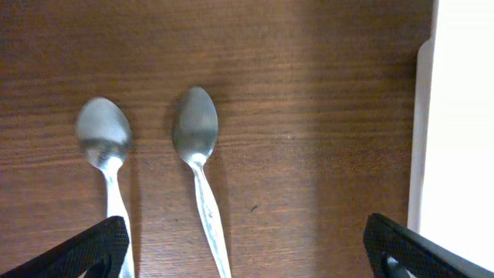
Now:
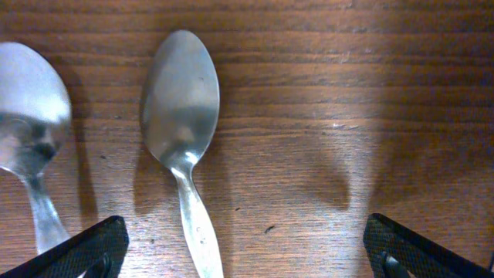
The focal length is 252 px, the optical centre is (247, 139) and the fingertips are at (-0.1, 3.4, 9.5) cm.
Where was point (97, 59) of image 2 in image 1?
[147, 105]
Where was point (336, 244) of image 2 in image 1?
[299, 218]
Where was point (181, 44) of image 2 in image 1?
[195, 95]
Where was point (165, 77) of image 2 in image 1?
[187, 113]
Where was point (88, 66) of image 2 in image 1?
[141, 109]
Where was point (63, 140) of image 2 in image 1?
[125, 152]
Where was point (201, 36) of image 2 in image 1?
[206, 89]
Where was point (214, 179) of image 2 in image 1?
[217, 174]
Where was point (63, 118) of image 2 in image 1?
[127, 139]
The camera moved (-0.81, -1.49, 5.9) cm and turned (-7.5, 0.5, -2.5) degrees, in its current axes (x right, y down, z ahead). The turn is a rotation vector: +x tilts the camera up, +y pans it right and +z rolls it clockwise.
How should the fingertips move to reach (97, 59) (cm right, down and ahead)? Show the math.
In image 1: (147, 105)
Lens distortion: small
Corrected for the turn = (147, 105) rotated by (7.5, -0.5, 2.5) degrees = (144, 66)
Parallax in x = 144 - 97 = 47 px
Pixels from centre = 144 - 247 = -103 px
Depth = (focal length * move right - pixels from centre * move ahead) / parallax = (252 * (-0.81) - (-103) * 5.9) / 47 = (-204.12 - (-607.7)) / 47 = 403.58 / 47 = 8.6 cm
Right of the camera = (x - centre x) * depth / focal length = (97 - 247) * 8.6 / 252 = -5.1 cm
Down from the camera = (y - centre y) * depth / focal length = (59 - 139) * 8.6 / 252 = -2.7 cm
Offset = (right, down, depth) - fingertips = (-5.1, -2.7, 8.6) - (-0.1, 3.4, 9.5) = (-5.0, -6.1, -0.9) cm
Between the fingers? no
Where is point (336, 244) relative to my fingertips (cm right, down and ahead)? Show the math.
In image 1: (299, 218)
Lens distortion: small
Corrected for the turn = (299, 218) rotated by (7.5, -0.5, 2.5) degrees = (292, 185)
Parallax in y = 185 - 244 = -59 px
Pixels from centre = 185 - 139 = 46 px
Depth = (focal length * move down - pixels from centre * move ahead) / parallax = (252 * (-1.49) - 46 * 5.9) / (-59) = (-375.48 - 271.4) / (-59) = -646.88 / (-59) = 11.0 cm
Right of the camera = (x - centre x) * depth / focal length = (336 - 247) * 11.0 / 252 = 3.9 cm
Down from the camera = (y - centre y) * depth / focal length = (244 - 139) * 11.0 / 252 = 4.6 cm
Offset = (right, down, depth) - fingertips = (3.9, 4.6, 11.0) - (-0.1, 3.4, 9.5) = (4.0, 1.2, 1.5) cm
Between the fingers? maybe
